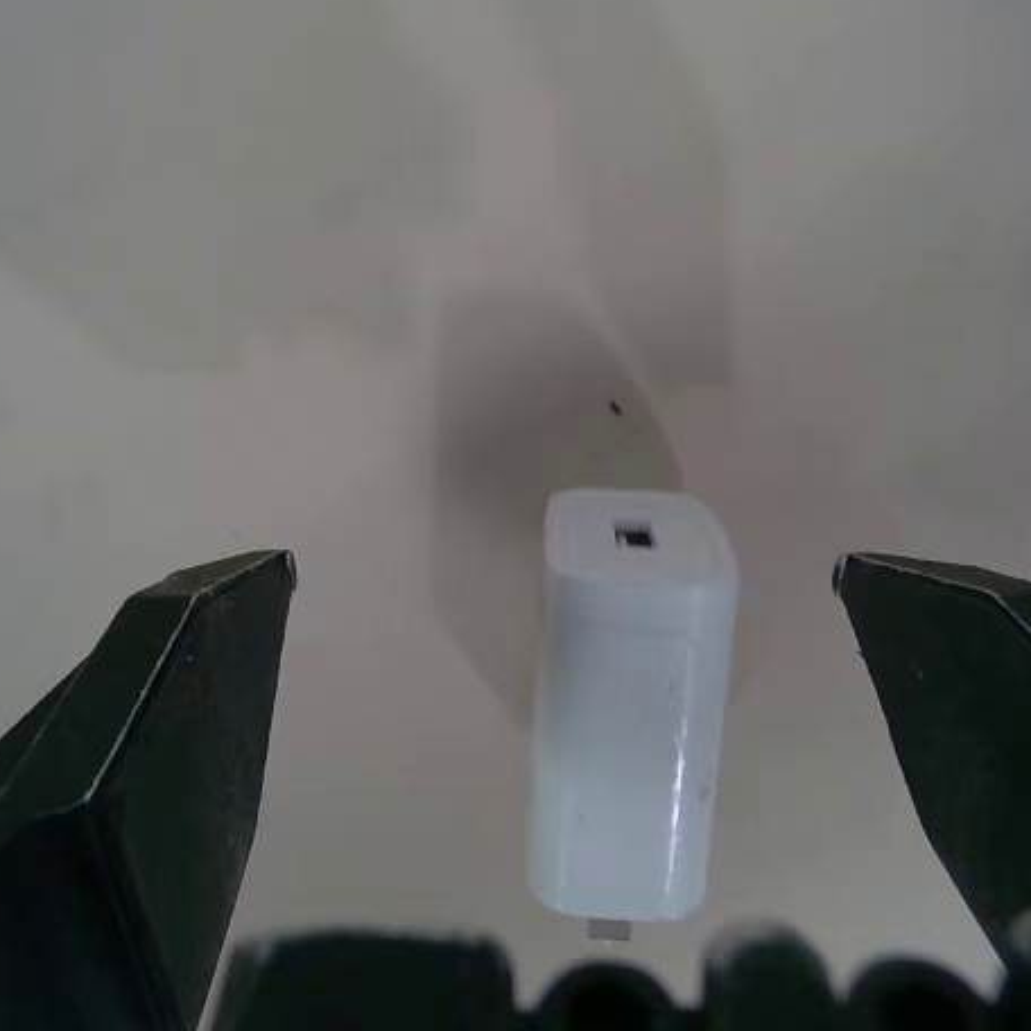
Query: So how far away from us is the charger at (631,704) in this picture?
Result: 10.8 centimeters
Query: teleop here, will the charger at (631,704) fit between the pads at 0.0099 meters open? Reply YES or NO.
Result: NO
